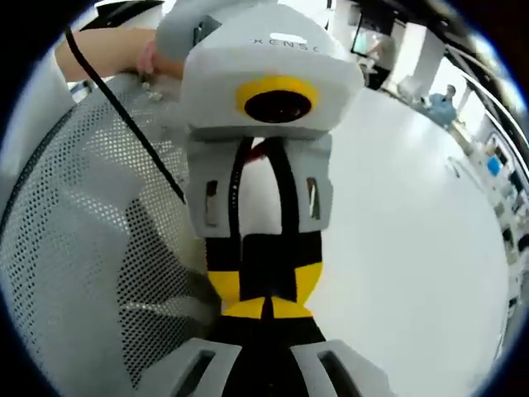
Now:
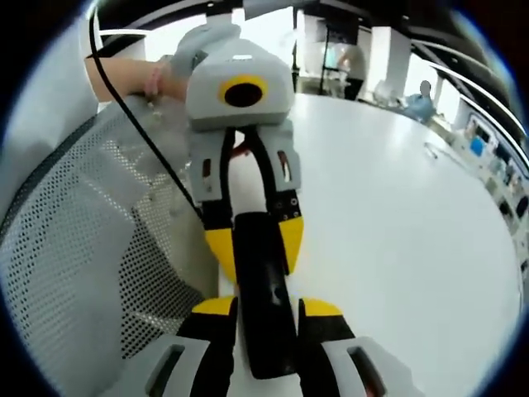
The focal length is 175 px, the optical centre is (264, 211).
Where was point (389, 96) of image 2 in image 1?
[414, 93]
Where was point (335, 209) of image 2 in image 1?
[351, 232]
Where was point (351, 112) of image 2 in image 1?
[377, 106]
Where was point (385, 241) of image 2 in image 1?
[391, 274]
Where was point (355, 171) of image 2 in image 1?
[377, 184]
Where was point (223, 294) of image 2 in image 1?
hidden
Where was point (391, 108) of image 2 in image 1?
[416, 107]
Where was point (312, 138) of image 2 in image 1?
[336, 134]
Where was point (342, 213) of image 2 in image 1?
[356, 237]
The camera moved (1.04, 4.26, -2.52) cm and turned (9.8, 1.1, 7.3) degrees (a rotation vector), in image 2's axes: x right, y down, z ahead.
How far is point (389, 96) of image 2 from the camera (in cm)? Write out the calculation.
In image 1: (414, 93)
Lens distortion: too large to triangulate
Depth by eye ≈ 174.7 cm
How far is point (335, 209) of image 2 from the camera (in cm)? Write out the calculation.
In image 1: (351, 232)
Lens distortion: too large to triangulate
Depth by eye ≈ 19.7 cm
